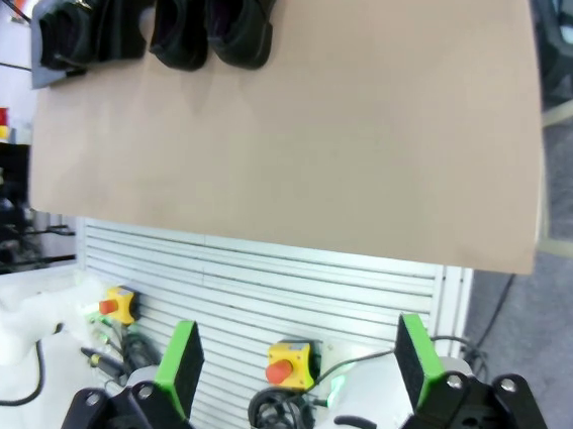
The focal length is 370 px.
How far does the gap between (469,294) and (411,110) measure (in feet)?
1.024

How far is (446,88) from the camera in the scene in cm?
41.8

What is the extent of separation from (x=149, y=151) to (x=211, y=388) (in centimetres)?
55.6

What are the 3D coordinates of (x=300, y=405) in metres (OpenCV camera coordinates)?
(0.027, 0.382, 0.668)

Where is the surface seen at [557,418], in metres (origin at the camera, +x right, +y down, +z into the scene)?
(1.076, 0.808, 1.005)

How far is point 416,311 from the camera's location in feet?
1.898

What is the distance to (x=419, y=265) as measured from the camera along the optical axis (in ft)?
1.892

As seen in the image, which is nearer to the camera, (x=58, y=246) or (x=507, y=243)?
(x=507, y=243)

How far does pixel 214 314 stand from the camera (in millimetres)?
777

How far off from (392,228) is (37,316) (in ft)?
2.784

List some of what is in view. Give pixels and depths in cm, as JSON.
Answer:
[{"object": "shoes", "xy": [213, 17], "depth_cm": 47.3}]

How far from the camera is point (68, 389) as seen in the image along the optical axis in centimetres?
98.1

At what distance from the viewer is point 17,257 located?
109.08 inches

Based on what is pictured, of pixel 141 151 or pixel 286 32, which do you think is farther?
pixel 141 151

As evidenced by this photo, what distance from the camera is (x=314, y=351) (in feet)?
2.187

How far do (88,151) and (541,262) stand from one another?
1.427 metres

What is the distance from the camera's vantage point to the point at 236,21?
481mm

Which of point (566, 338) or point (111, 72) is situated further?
point (566, 338)
